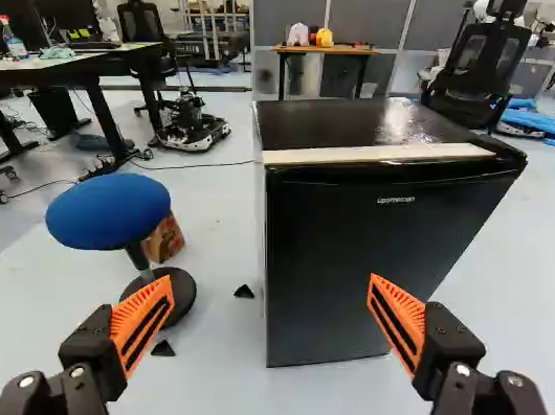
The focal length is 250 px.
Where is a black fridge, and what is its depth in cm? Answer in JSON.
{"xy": [384, 188], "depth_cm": 42.4}
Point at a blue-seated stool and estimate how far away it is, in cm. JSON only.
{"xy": [112, 211], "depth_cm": 71.2}
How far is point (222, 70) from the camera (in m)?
4.787
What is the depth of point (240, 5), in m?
5.355
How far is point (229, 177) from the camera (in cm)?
191.8
